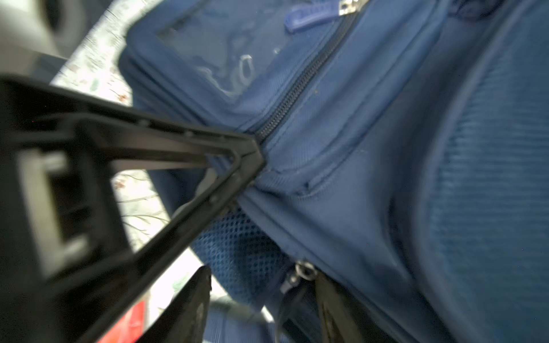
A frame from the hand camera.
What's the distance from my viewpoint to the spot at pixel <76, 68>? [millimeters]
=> approx. 323 mm
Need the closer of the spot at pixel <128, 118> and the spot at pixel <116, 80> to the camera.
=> the spot at pixel <128, 118>
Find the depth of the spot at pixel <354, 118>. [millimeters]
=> approx. 89 mm
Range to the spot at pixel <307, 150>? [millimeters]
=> approx. 90 mm
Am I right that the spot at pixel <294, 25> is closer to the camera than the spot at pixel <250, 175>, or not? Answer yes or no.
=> no
